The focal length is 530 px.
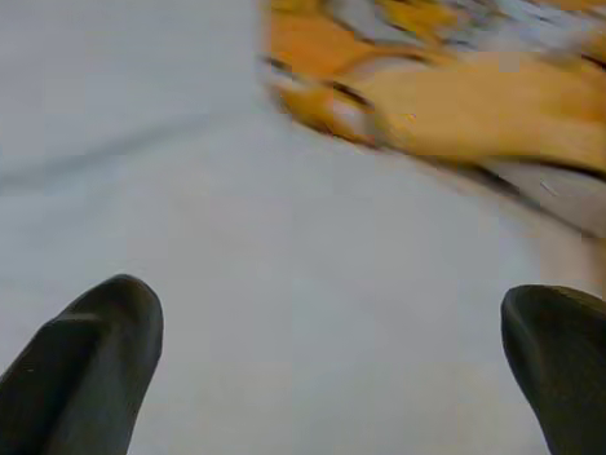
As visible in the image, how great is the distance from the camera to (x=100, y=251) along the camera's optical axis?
0.803 feet

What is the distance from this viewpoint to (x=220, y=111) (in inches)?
13.83

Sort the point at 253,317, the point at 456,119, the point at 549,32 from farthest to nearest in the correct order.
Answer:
the point at 549,32
the point at 456,119
the point at 253,317

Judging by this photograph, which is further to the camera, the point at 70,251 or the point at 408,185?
the point at 408,185

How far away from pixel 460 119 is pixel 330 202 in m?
0.11

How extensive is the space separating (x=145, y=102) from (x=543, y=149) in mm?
247

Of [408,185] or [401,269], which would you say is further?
[408,185]

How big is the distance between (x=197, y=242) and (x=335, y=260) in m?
0.07

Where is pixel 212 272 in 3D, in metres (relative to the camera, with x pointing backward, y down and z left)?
(-0.246, 0.021, 0.043)

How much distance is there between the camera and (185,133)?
0.33m

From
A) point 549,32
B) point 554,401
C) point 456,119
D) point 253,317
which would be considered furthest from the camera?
point 549,32

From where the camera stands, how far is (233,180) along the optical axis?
29.9cm

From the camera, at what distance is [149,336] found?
9.5 centimetres

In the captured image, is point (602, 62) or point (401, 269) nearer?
point (401, 269)

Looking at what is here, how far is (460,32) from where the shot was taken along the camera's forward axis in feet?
1.65

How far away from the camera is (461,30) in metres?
0.51

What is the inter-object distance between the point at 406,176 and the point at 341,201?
51 millimetres

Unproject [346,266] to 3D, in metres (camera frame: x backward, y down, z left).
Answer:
(-0.261, 0.020, -0.021)

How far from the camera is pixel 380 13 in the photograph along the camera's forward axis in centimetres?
51.2

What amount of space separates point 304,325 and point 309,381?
0.03m

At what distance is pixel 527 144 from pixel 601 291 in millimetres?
94

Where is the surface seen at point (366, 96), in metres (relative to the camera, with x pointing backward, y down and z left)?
(-0.368, -0.089, -0.043)

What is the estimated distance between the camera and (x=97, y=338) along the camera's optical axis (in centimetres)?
7.3
